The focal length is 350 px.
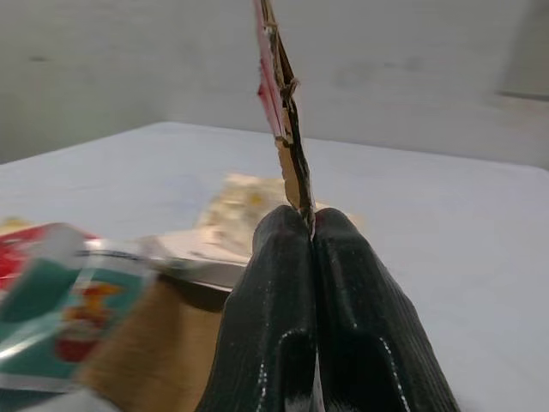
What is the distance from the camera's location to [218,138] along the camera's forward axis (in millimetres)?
754

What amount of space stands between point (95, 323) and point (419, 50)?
0.842 m

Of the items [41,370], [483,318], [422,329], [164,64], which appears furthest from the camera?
[164,64]

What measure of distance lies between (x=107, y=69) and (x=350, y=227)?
91.7cm

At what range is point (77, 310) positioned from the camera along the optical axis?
0.190m

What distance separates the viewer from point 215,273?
0.699ft

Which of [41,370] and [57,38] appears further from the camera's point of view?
[57,38]

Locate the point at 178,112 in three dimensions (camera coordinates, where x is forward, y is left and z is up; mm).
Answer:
(838, 229, 209)

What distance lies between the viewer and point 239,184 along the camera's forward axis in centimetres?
33.0

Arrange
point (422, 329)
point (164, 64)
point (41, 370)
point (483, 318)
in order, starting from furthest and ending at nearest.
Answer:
point (164, 64) → point (483, 318) → point (41, 370) → point (422, 329)

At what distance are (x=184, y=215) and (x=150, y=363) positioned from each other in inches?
7.72

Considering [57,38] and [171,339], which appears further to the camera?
[57,38]

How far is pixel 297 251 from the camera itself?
2.74 inches

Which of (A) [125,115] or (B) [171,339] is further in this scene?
(A) [125,115]

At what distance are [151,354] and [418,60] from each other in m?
0.831

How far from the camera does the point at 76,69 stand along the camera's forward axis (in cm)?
84.8

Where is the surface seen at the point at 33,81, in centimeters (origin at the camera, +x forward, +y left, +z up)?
(88.7, 61.2, 30.0)

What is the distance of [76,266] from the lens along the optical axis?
206 millimetres

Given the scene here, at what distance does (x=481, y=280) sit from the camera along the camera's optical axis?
0.287m

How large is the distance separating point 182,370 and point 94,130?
34.06 inches

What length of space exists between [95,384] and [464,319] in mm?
227

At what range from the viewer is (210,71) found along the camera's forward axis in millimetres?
806

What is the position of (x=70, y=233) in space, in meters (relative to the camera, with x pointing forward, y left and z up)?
(0.208, 0.122, -0.020)
